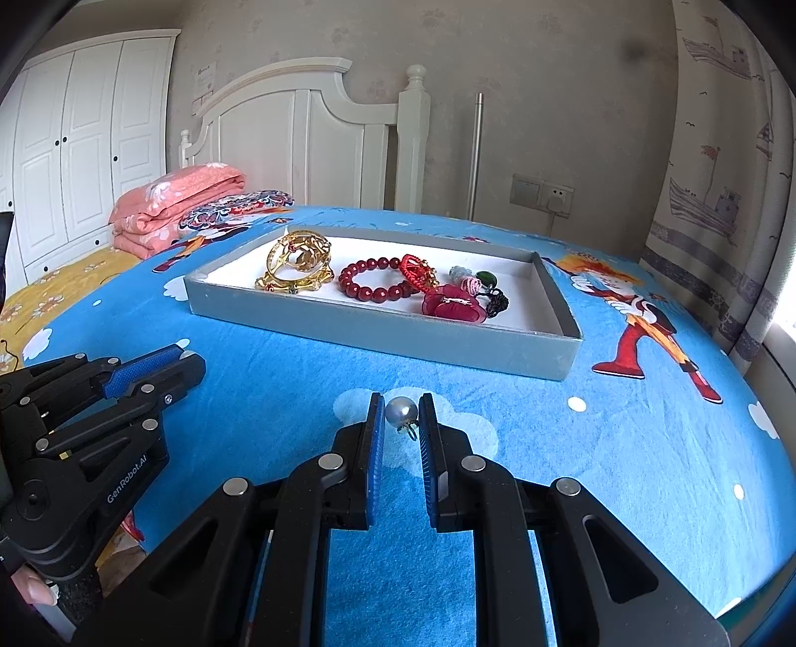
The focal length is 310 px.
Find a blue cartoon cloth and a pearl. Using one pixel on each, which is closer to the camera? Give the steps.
Blue cartoon cloth: pixel (410, 571), depth ≈ 8.5 cm
Pearl: pixel (399, 412), depth ≈ 12.3 cm
Compare the depths: 8.5 < 12.3
Answer: blue cartoon cloth
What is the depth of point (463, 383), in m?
0.174
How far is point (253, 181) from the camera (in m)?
1.119
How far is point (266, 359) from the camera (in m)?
0.183
